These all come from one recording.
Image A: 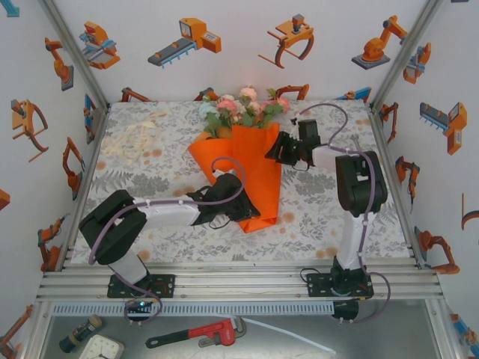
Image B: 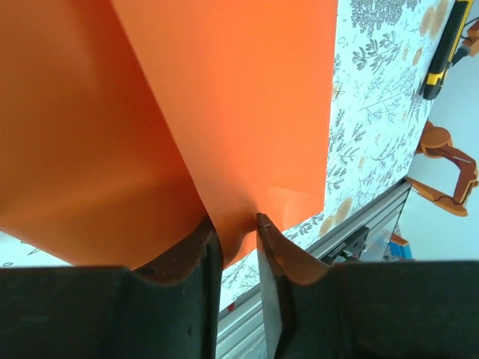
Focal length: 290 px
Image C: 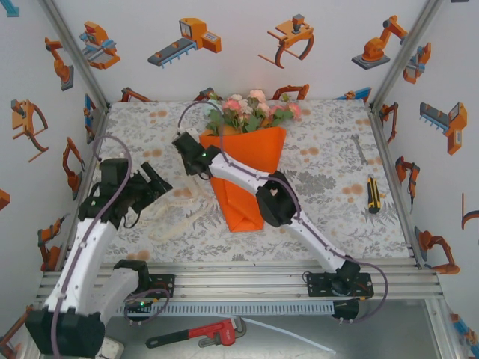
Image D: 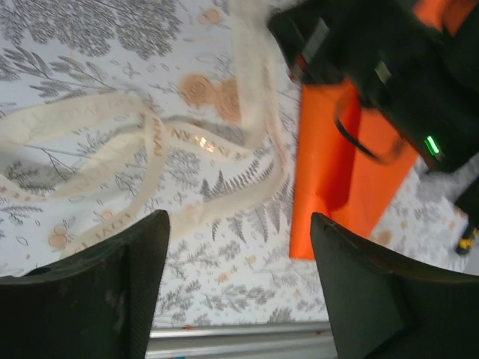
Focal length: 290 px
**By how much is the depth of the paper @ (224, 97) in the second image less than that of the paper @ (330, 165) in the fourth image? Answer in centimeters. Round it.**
22 cm

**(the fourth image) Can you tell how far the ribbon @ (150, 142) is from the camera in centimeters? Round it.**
about 26 cm

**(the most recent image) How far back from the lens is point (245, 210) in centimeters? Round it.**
about 33 cm

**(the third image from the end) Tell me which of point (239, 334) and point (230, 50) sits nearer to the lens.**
point (230, 50)

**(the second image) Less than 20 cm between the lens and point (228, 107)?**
yes

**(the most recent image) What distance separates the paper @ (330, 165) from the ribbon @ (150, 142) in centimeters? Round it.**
about 20 cm

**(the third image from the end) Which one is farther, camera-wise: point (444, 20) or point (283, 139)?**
point (444, 20)

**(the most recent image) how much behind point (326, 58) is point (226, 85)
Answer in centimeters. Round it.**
about 7 cm

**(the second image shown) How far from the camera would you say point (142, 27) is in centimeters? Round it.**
about 9 cm

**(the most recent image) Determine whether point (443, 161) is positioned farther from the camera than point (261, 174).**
no

